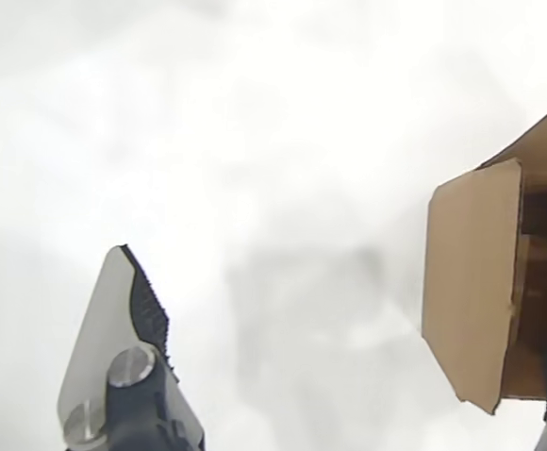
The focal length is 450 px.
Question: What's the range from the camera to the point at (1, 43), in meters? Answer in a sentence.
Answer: Relative to the camera, the point at (1, 43) sits at a depth of 0.270 m.

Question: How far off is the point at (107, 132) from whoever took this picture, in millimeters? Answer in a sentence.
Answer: The distance from the camera to the point at (107, 132) is 258 mm.

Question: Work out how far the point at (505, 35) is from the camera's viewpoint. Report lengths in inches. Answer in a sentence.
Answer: The estimated depth of the point at (505, 35) from the camera is 8.6 in.

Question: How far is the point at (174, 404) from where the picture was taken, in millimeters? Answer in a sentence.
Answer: The range from the camera to the point at (174, 404) is 89 mm.

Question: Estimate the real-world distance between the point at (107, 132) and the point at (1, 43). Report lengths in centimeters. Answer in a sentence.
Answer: The Euclidean distance from the point at (107, 132) to the point at (1, 43) measures 7.6 cm.

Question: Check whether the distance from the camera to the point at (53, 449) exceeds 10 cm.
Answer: Yes.

